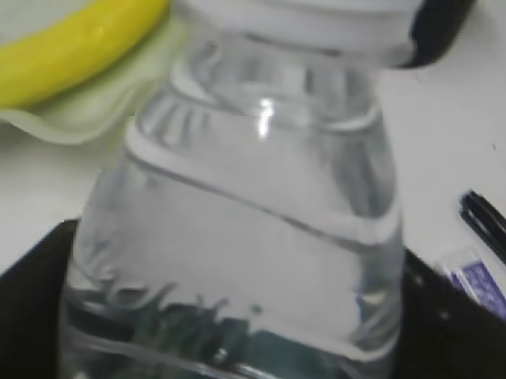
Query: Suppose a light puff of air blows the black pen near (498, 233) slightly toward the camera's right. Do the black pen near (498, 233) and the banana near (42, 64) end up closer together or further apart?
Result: Further apart
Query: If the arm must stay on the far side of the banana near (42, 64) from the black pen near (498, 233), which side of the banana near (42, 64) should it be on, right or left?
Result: Left
